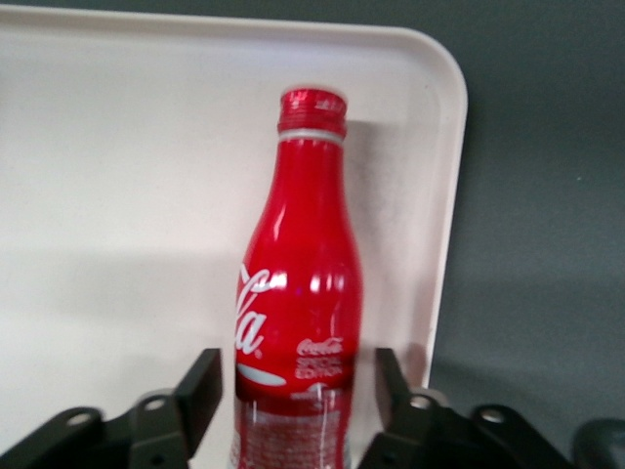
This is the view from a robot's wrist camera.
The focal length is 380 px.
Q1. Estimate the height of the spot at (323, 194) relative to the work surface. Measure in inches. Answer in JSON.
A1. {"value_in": 1.6}

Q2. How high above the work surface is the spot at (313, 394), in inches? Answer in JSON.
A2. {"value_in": 2.0}

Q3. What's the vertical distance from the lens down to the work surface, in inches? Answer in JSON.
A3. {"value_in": 7.6}

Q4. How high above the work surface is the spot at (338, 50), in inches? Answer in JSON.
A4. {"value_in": 0.0}

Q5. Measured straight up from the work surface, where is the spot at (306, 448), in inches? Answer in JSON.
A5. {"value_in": 1.9}

